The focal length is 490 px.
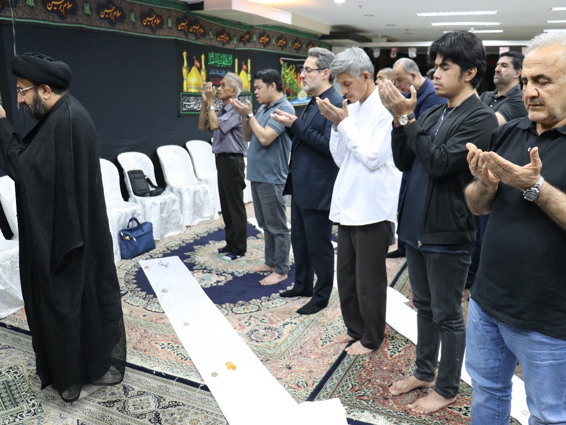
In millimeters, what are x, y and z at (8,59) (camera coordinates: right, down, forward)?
(-2325, -1296, 4175)

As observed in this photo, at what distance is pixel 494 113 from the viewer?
1992 mm

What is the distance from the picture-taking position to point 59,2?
180 inches

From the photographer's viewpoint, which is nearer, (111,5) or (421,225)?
(421,225)

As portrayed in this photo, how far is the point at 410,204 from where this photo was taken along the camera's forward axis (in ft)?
7.33

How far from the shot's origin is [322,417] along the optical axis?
2.26 metres

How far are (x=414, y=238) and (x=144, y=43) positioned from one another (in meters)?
4.69

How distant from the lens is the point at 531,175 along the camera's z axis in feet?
4.29

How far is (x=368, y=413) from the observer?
2.34 meters

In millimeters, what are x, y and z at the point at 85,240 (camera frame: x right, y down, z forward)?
(-926, 132, 2312)

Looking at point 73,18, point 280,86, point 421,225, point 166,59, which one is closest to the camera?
point 421,225

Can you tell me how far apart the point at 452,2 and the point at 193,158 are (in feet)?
13.6

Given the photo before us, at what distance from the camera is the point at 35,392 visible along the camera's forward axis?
98.9 inches

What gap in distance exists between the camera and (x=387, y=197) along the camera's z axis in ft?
8.39

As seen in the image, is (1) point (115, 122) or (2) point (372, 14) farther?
(2) point (372, 14)

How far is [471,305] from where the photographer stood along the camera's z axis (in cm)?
173

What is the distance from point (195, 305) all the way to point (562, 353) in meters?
2.61

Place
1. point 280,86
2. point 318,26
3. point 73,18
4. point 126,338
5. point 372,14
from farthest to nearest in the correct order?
point 318,26 → point 372,14 → point 73,18 → point 280,86 → point 126,338

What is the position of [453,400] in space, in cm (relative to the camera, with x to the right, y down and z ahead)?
(81, 89, 232)

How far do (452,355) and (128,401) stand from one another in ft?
5.18

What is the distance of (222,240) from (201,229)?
499mm

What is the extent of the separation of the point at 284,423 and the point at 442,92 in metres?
1.62

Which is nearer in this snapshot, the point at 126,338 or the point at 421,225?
the point at 421,225
